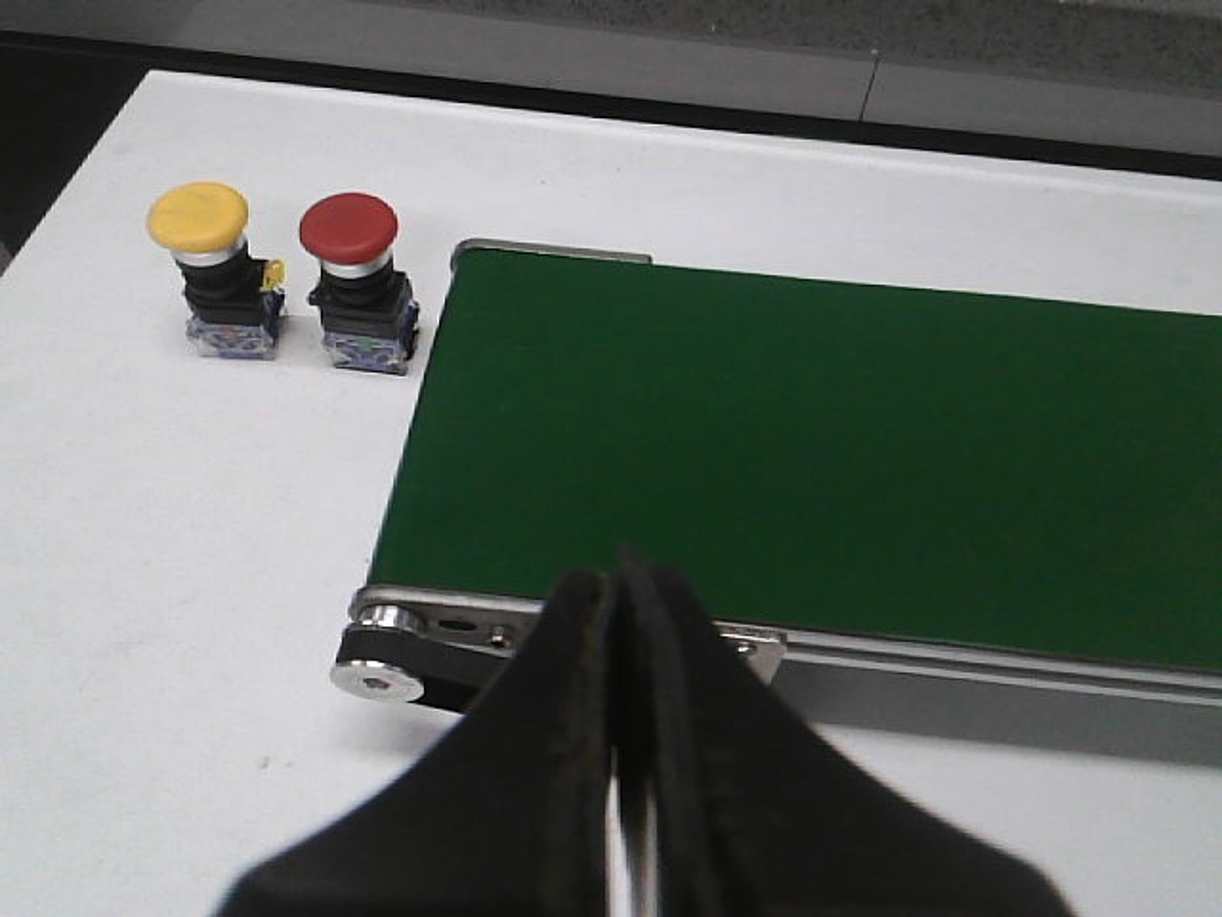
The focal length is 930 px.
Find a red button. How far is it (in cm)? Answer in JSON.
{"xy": [350, 228], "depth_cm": 36.9}
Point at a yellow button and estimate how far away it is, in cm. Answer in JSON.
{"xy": [197, 218], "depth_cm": 37.0}
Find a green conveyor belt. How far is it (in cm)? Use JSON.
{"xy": [969, 469], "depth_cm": 31.8}
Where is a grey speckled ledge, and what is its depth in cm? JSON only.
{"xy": [1114, 71], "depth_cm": 48.3}
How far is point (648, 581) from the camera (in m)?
0.10
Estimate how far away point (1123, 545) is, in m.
0.30
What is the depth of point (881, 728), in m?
0.33
